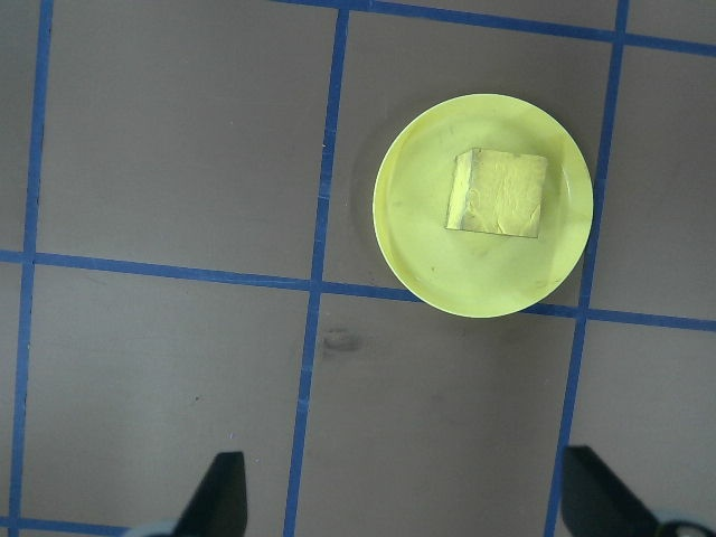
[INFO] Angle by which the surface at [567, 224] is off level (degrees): 25 deg
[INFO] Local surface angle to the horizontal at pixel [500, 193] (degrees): 0 deg
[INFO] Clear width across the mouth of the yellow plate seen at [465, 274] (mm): 175mm
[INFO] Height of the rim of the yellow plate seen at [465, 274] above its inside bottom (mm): 15mm
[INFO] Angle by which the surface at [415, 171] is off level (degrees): 3 deg
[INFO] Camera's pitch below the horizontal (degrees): 85 deg
